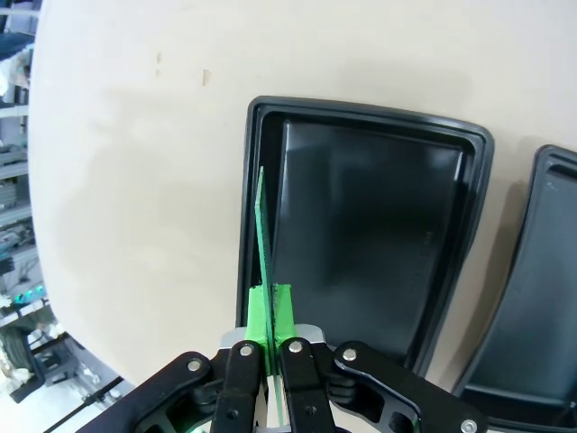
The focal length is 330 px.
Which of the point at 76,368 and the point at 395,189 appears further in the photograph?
the point at 76,368

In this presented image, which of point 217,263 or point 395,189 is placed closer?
point 395,189

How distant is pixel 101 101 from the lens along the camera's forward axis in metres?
0.28

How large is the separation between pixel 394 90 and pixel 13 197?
249.1 centimetres

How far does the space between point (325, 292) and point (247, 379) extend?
5.75 inches

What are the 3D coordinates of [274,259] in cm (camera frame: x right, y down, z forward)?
(-1.1, 2.5, 23.6)

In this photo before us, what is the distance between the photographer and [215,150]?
0.24 m

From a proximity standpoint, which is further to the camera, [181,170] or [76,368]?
[76,368]

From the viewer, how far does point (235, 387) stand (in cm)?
8.3

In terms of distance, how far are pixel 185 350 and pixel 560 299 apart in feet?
1.12

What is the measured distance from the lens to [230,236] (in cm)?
25.3

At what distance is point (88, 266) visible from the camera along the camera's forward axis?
0.36 meters

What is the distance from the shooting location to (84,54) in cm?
28.3

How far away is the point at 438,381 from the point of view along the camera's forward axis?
0.21 meters

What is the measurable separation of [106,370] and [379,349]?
111.82 inches

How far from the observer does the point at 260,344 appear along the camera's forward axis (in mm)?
106

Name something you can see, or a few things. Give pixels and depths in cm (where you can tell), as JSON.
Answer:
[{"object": "BCB", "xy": [261, 234]}, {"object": "tray", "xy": [369, 225], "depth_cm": 20.3}]

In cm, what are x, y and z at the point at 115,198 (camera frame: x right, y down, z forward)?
(-18.0, -2.6, 30.4)
